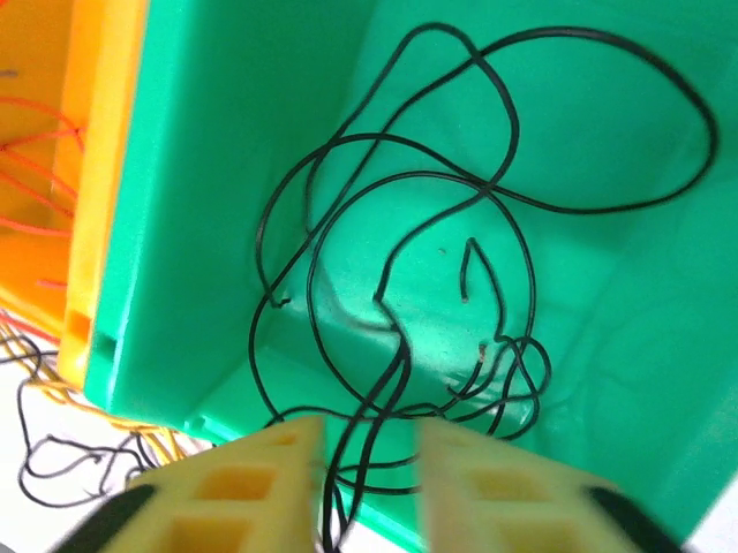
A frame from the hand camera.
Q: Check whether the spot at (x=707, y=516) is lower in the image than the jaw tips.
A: Yes.
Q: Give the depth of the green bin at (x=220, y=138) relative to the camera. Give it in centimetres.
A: 9.8 centimeters.
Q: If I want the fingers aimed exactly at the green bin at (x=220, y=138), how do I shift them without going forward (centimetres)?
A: 3.3 centimeters to the left; 5.5 centimeters up.
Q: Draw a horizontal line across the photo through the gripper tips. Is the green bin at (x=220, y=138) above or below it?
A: Above.
